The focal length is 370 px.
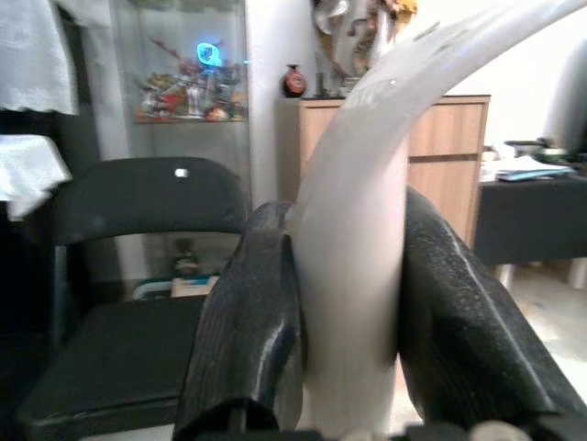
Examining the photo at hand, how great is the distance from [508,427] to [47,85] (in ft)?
3.963

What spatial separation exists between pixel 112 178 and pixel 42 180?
0.236 m

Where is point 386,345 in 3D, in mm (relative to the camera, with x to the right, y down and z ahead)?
(18, 25, 71)

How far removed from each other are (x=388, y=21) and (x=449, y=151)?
50.2 centimetres

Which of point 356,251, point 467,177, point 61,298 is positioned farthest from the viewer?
point 467,177

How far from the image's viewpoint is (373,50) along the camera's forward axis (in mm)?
1241

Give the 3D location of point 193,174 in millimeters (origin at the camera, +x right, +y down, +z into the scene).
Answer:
(-225, -95, 836)

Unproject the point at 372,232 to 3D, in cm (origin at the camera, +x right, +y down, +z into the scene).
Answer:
(1.3, 0.3, 6.3)

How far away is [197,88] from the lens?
121.0 cm

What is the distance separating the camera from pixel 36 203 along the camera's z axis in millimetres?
853

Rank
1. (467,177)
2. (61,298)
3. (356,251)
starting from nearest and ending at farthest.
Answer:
1. (356,251)
2. (61,298)
3. (467,177)

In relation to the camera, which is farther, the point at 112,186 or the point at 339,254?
the point at 112,186

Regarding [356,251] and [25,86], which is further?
[25,86]

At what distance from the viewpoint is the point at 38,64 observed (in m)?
0.963

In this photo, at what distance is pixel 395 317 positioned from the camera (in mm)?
68

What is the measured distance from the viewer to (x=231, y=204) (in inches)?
32.44

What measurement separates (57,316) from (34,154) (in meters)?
0.410

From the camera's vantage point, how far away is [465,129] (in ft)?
3.558

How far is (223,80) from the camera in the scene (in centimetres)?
125.7

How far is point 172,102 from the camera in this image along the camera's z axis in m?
1.181

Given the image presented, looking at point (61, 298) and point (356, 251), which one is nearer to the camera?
point (356, 251)

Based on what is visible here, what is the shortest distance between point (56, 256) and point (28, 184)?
20.8 centimetres
